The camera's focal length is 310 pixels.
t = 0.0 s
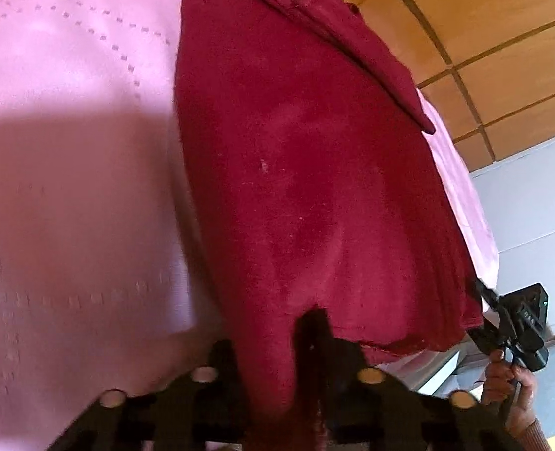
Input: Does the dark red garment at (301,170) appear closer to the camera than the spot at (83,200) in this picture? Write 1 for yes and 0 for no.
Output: 0
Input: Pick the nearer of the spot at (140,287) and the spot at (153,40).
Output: the spot at (140,287)
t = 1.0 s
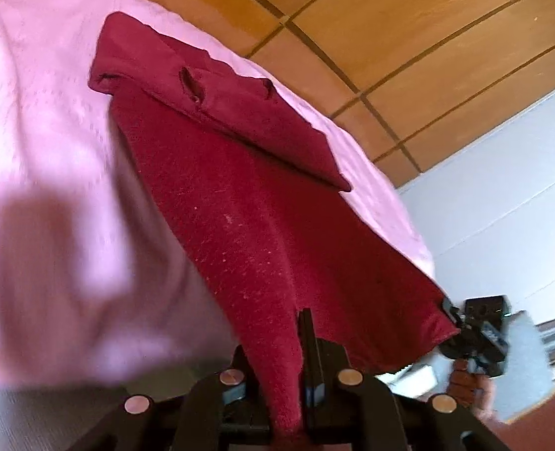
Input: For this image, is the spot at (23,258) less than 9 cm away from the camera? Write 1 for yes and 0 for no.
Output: 0
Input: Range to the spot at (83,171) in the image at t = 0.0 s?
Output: 9.0 cm
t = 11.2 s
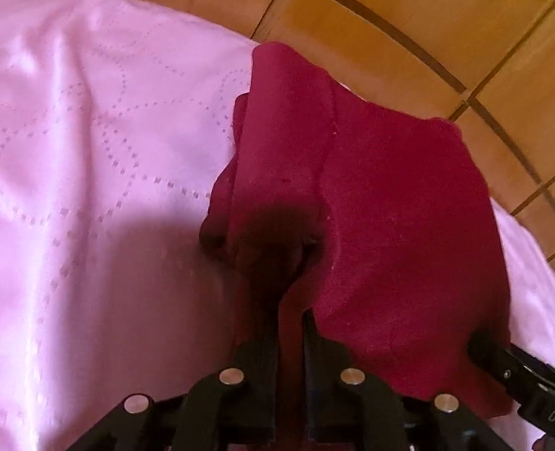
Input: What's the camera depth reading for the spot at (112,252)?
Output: 11.3 cm
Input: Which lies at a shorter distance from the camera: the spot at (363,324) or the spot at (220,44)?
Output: the spot at (363,324)
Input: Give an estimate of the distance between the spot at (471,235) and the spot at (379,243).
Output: 8.6 cm
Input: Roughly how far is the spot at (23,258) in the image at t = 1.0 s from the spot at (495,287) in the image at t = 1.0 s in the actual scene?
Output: 139.6 cm
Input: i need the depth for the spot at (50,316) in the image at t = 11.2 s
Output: 8.5 cm
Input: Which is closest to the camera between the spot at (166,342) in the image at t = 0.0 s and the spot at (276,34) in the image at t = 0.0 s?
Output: the spot at (166,342) in the image at t = 0.0 s
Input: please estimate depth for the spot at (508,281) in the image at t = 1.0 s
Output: 98.4 cm
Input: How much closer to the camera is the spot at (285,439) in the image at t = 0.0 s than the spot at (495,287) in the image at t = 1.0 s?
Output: 93.2 cm
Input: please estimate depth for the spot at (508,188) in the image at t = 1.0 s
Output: 101.5 cm
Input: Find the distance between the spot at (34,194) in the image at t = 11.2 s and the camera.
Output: 10.3 cm
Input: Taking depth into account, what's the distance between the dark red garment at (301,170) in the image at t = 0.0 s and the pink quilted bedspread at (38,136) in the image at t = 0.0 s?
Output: 13.3 cm
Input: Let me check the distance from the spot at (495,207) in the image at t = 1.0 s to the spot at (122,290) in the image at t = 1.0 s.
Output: 135.1 cm
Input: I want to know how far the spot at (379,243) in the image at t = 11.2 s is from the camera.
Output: 13.4 cm
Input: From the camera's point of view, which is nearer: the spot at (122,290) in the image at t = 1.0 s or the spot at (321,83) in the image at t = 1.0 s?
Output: the spot at (122,290) in the image at t = 1.0 s
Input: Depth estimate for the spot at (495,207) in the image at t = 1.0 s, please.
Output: 105.1 cm
